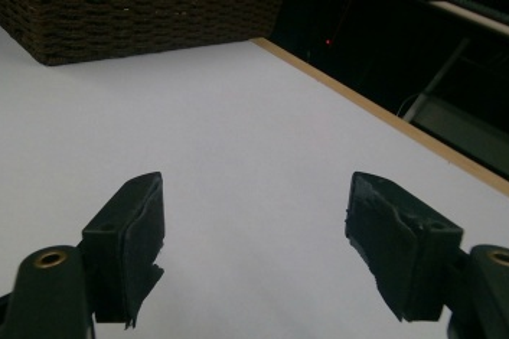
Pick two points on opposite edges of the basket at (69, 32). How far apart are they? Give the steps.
Real size ≈ 37.1 cm
Edge pixels: (7, 32), (270, 32)
Size in the image = 270 − 7 = 263 px
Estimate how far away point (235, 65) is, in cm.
42.0
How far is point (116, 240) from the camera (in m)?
0.066
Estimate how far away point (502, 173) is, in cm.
144.2
